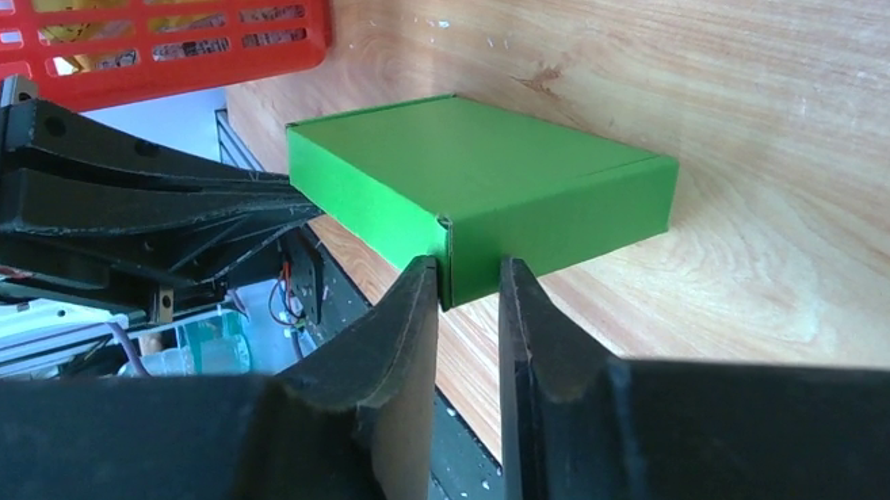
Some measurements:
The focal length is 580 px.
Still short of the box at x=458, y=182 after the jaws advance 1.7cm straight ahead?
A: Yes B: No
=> A
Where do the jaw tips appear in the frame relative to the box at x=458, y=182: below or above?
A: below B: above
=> A
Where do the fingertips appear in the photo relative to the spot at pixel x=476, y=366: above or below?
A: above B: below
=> A
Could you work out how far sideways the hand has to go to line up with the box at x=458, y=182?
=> Right 0.4cm
